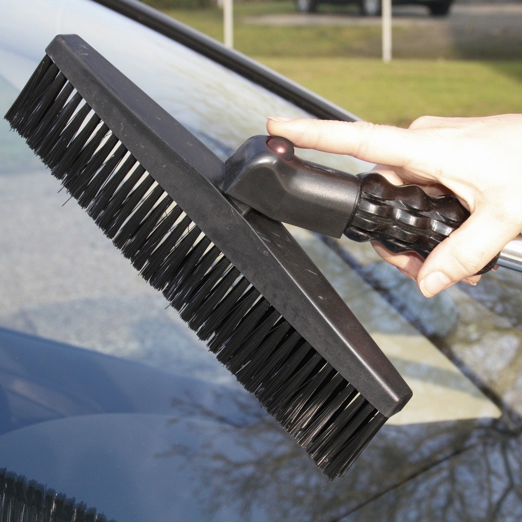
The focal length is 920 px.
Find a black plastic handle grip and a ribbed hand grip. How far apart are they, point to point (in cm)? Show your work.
Black plastic handle grip: at (339, 198), depth ≈ 49.1 cm
Ribbed hand grip: at (405, 217), depth ≈ 50.3 cm
Offset across the image ≈ 3.8 cm
Depth offset = 50.3 - 49.1 = 1.2 cm
Total distance = sqrt(offset across the image^2 + depth offset^2) = sqrt(3.8^2 + 1.2^2) = 4.0 cm
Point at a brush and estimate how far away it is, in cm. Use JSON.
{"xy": [209, 254], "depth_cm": 53.6}
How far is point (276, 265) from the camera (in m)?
0.505
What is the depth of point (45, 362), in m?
0.524
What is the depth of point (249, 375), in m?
0.539
